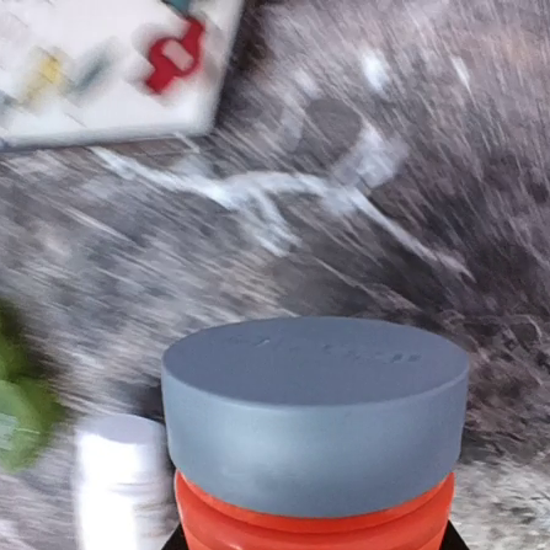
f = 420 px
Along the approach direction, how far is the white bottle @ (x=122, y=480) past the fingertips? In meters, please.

0.023 meters along the approach axis.

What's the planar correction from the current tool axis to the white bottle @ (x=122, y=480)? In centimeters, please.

Move 6.5 centimeters to the left and 2.3 centimeters down.

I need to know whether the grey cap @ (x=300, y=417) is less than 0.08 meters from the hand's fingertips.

yes

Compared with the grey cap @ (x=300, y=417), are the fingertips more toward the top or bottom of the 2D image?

The fingertips are nearer the bottom of the 2D image than the grey cap @ (x=300, y=417).

